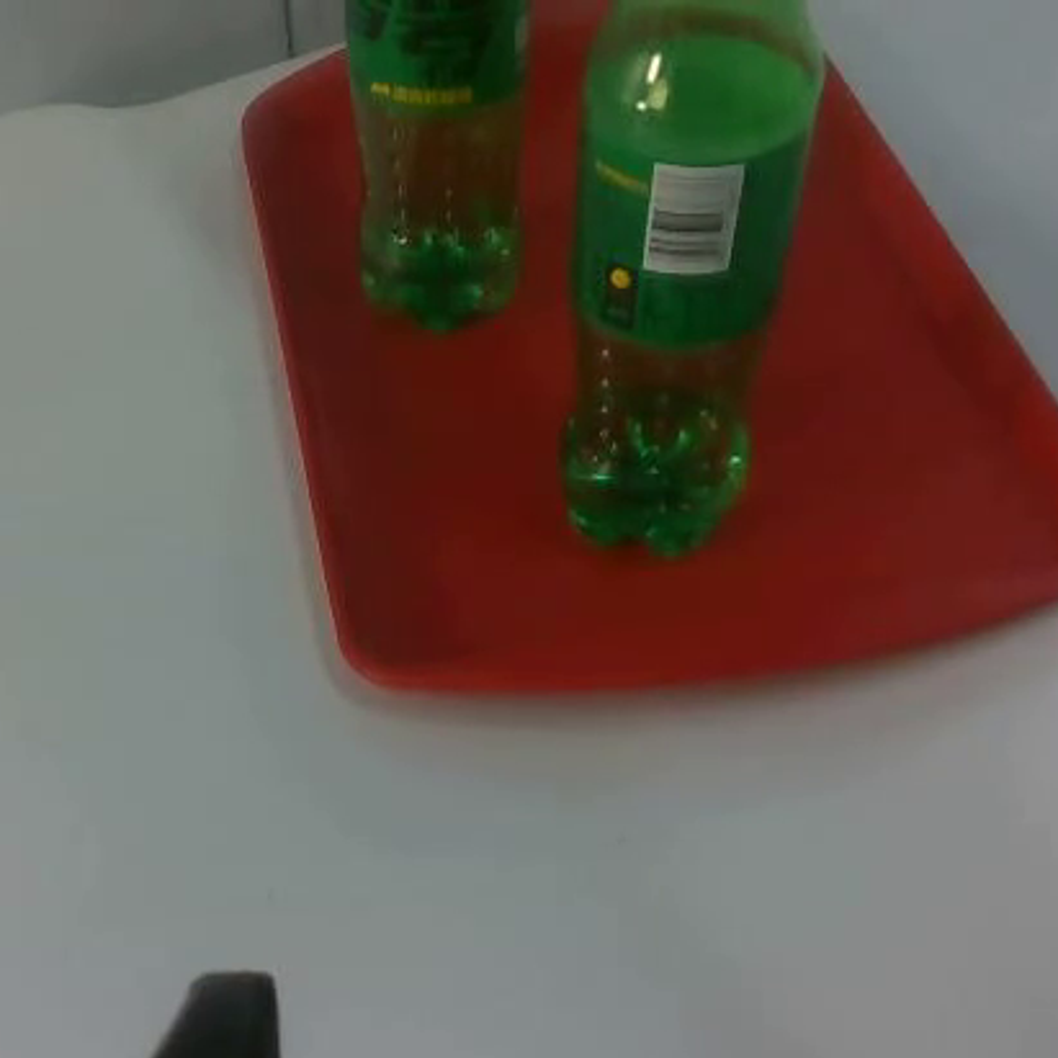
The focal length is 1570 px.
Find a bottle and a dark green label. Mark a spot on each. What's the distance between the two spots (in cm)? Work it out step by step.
Bottle: at (701, 91), depth ≈ 40.7 cm
Dark green label: at (420, 52), depth ≈ 51.8 cm
Difference in the image plane ≈ 8.3 cm
Depth difference = 51.8 - 40.7 = 11.1 cm
Distance = √(difference in the image plane² + depth difference²) = √(8.3² + 11.1²) = 13.9 cm
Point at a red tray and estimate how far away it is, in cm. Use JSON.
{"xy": [922, 503], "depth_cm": 53.4}
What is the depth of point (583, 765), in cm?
47.9
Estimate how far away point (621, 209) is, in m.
0.43
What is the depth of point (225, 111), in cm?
72.7
